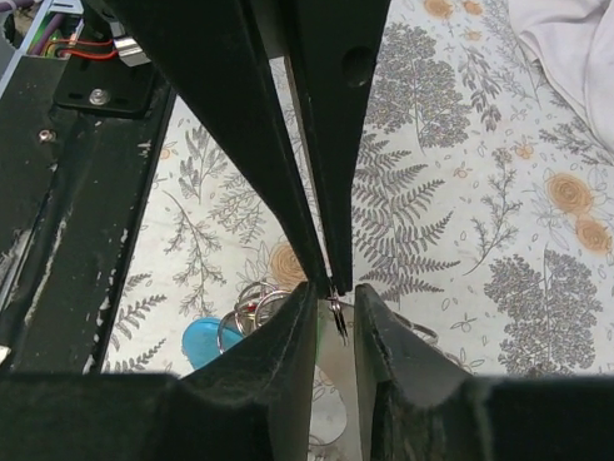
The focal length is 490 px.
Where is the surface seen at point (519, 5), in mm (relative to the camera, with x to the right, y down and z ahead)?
(222, -235, 497)

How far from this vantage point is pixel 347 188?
127mm

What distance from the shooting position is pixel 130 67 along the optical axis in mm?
409

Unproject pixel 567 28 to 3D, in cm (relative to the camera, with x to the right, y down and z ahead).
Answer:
(26.3, -20.4, 47.7)

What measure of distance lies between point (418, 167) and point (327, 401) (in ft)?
0.650

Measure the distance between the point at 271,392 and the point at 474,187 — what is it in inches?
13.89

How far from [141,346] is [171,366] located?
23 mm

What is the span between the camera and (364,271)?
0.346m

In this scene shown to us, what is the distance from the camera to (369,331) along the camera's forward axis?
0.342ft

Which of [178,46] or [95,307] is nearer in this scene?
[178,46]

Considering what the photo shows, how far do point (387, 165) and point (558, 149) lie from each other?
0.519ft

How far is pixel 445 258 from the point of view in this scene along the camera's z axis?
355 mm

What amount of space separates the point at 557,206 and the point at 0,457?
0.420 metres

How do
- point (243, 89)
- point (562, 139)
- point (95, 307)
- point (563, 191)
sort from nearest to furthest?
point (243, 89), point (95, 307), point (563, 191), point (562, 139)

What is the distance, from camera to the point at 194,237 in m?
0.349

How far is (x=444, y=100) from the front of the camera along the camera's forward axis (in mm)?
432

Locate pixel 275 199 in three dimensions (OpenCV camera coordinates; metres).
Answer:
(-0.008, -0.008, 0.125)

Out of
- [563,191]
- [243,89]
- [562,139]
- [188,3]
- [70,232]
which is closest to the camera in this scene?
[188,3]

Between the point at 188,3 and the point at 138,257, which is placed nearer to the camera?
the point at 188,3

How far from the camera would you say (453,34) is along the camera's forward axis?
476mm

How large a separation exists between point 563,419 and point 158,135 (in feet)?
1.282

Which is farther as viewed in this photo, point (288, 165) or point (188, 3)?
point (288, 165)

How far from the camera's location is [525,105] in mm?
437
